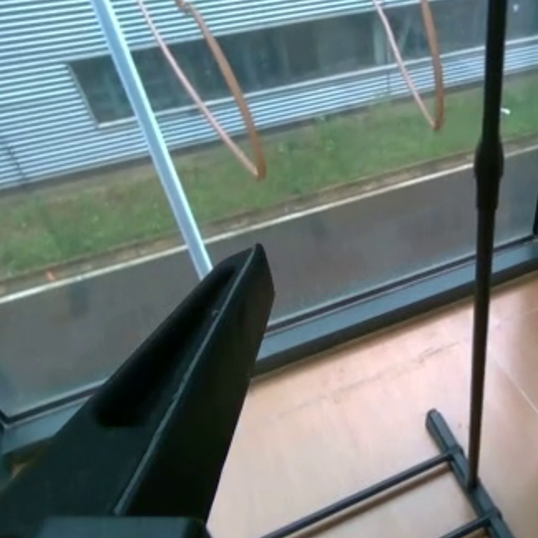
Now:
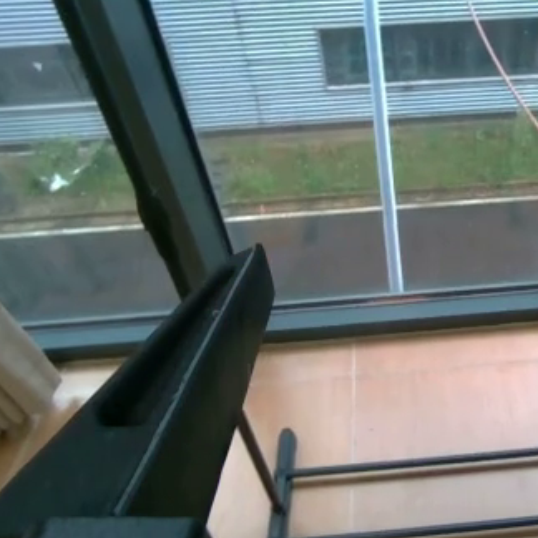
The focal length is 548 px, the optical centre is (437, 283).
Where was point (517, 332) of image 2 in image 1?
[346, 356]
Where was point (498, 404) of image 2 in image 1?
[341, 439]
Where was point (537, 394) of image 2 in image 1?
[380, 416]
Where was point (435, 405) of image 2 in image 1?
[270, 463]
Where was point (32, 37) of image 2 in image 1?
out of view
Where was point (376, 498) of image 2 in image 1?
out of view
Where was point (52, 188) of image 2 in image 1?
out of view
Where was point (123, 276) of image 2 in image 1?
out of view
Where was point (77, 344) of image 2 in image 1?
out of view
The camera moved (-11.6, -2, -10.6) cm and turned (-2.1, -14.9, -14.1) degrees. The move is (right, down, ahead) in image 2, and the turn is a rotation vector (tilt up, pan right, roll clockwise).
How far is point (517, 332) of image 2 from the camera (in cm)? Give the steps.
In image 1: (346, 356)
Lens distortion: small
Without the rotation = (346, 356) rotated by (2.1, 14.9, 14.1) degrees = (476, 328)
Shift in x = 476 - 517 = -41 px
Pixels from centre = 476 - 437 = 39 px
Depth = (focal length * move right - pixels from centre * move ahead) / shift = (548 * (-11.6) - 39 * (-10.6)) / (-41) = (-6356.8 - (-413.4)) / (-41) = -5943.4 / (-41) = 145.0 cm
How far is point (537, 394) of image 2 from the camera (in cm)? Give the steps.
In image 1: (380, 416)
Lens distortion: small
Without the rotation = (380, 416) rotated by (2.1, 14.9, 14.1) degrees = (494, 395)
Shift in x = 494 - 537 = -43 px
Pixels from centre = 494 - 437 = 57 px
Depth = (focal length * move right - pixels from centre * move ahead) / shift = (548 * (-11.6) - 57 * (-10.6)) / (-43) = (-6356.8 - (-604.2)) / (-43) = -5752.6 / (-43) = 133.8 cm
